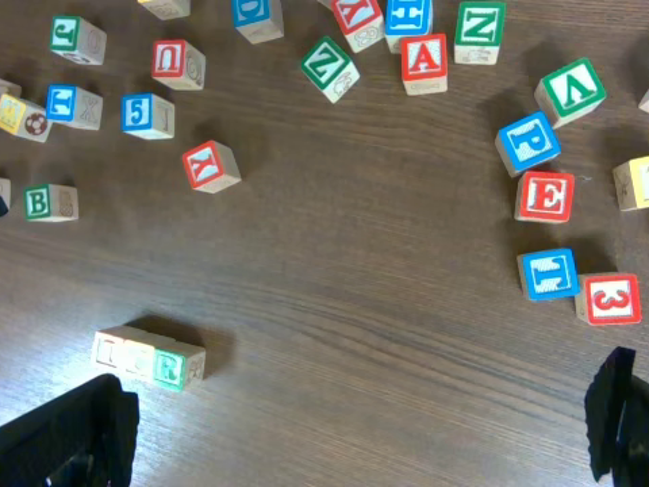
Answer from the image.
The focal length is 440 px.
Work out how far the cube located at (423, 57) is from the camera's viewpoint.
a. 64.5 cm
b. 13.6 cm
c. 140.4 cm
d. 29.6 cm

d.

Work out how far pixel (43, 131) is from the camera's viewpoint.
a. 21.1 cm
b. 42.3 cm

b.

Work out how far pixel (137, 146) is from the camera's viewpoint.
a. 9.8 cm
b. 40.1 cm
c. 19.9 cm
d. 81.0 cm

b.

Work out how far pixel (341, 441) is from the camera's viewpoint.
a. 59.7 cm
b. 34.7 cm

b.

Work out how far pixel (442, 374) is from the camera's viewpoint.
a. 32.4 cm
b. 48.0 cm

a.

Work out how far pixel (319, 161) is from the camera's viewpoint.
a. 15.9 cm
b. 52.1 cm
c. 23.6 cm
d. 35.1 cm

d.

